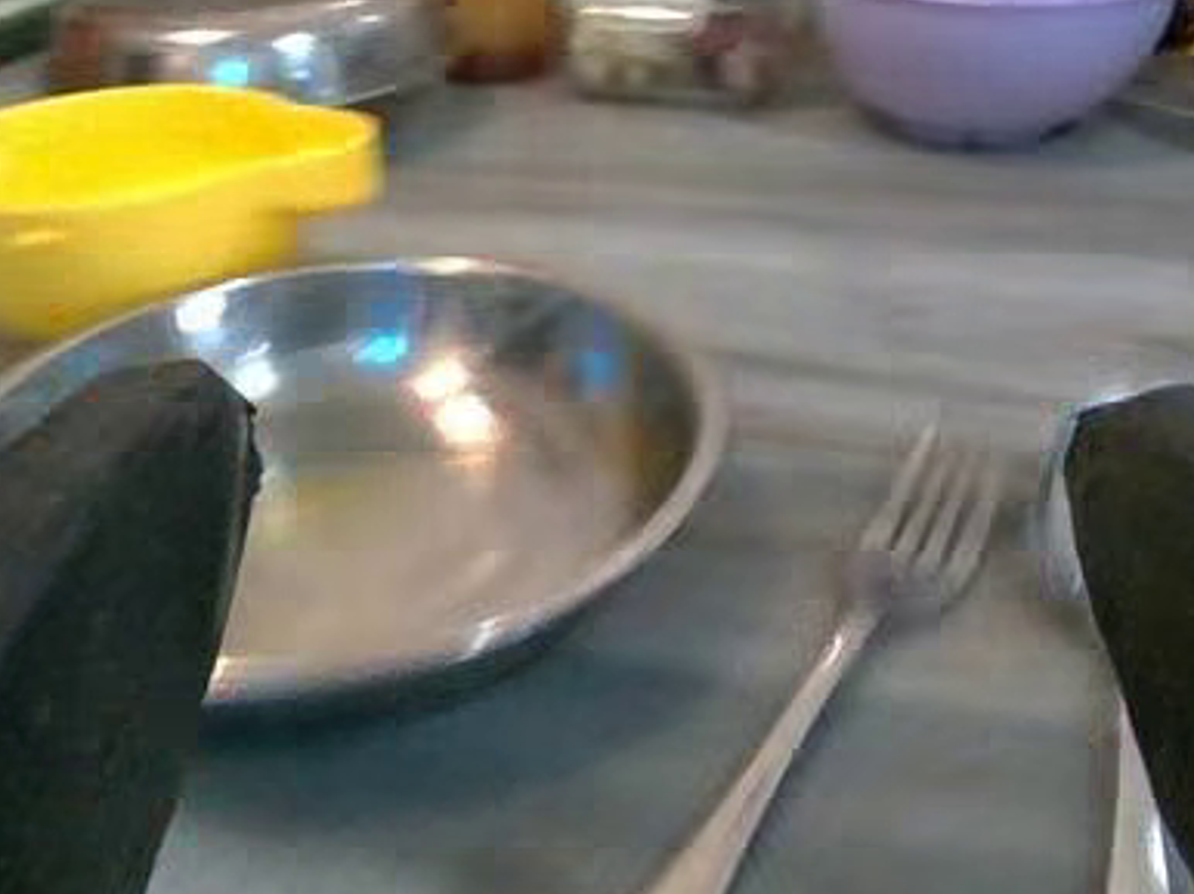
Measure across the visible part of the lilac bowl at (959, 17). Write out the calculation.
Physical size ≈ 12.3 cm
Edges: (818, 17), (1167, 17)
Apparent size = 1167 - 818 = 349 px
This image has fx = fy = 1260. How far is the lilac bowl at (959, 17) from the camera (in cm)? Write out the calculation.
Depth = focal length · physical size / apparent size = 1260 · 12.3 / 349 = 44.4 cm
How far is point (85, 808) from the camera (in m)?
0.068
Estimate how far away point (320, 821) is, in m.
0.202
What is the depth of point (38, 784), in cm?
6.3
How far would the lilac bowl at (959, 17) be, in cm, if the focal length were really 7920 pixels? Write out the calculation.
Depth = focal length · physical size / apparent size = 7920 · 12.3 / 349 = 279.1 cm
